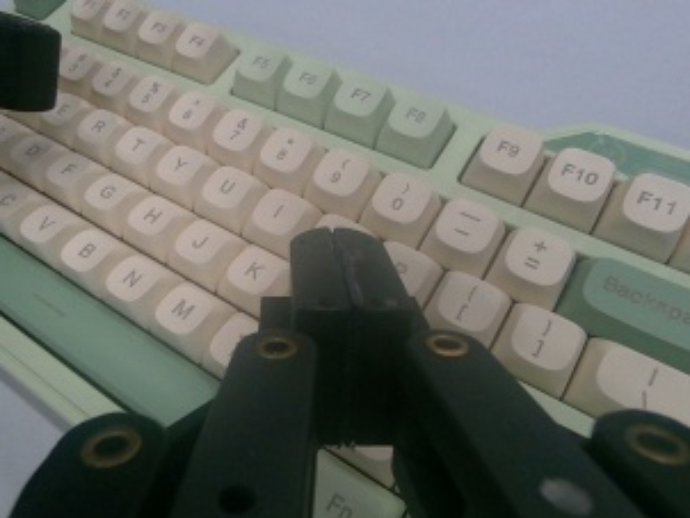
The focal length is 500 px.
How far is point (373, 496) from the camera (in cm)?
10.4
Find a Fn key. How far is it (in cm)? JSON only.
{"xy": [341, 503], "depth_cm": 10.4}
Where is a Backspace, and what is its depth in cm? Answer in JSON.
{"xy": [663, 309], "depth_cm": 11.1}
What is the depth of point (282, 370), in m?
0.070
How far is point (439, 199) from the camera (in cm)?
14.2
